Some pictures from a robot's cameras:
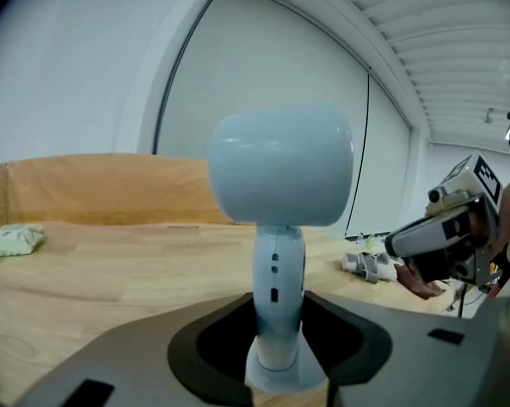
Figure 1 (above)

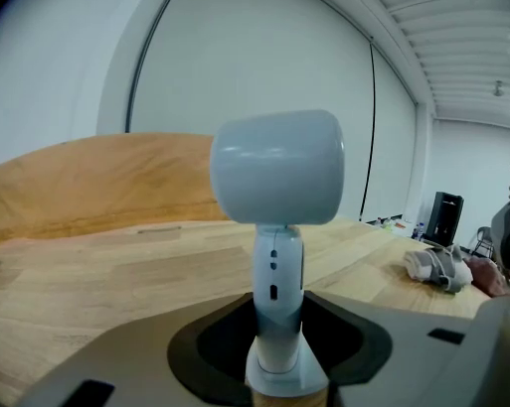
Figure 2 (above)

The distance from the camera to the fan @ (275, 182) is 2.4 in.
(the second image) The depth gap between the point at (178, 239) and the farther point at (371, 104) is 28.6 in.
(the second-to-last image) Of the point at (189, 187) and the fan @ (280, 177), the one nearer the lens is the fan @ (280, 177).
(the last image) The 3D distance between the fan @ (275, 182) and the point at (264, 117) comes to 1.3 in.
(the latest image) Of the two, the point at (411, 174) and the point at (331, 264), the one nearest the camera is the point at (331, 264).
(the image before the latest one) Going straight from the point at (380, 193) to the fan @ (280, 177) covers 90.7 in.
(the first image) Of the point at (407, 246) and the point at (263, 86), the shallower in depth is the point at (407, 246).
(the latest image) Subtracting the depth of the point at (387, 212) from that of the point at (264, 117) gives -57.0 in.
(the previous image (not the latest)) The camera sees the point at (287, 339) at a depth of 2.8 in.
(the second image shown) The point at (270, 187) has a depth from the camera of 2.5 in.
